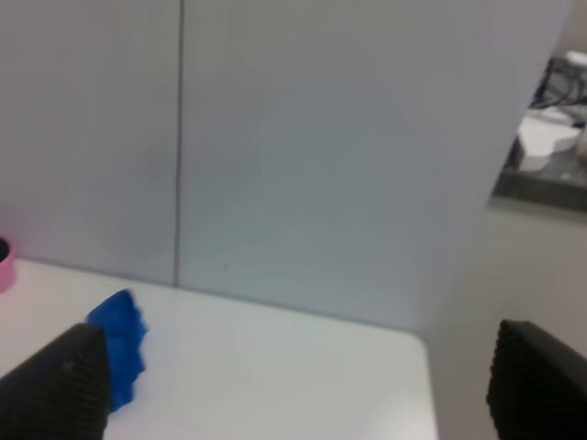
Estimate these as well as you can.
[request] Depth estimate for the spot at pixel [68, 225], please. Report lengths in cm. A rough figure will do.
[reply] 67 cm.
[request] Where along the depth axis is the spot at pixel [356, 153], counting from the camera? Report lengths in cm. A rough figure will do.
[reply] 54 cm.
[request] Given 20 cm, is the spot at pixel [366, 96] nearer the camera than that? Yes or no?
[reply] No.
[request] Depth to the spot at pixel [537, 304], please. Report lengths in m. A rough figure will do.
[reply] 1.15 m.
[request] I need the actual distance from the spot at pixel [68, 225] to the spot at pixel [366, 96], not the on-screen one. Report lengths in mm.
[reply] 391 mm.
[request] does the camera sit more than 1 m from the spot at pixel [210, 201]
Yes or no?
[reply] No.
